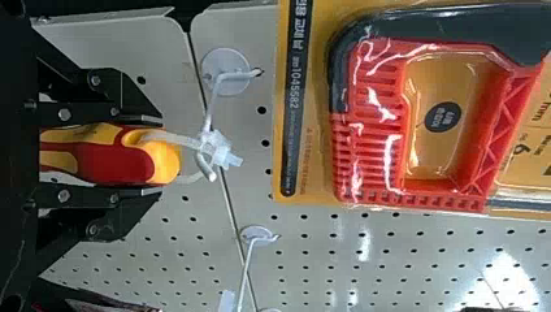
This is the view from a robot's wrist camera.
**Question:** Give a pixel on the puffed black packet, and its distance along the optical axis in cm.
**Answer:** The camera can't see the puffed black packet from here.

**Question:** Do you have the yellow packaging card in sight?
**Answer:** Yep.

**Question:** Tell me the distance between point (251, 177) and point (450, 152). [cm] Tell me briefly.
**Answer:** Looks like 15.8 cm.

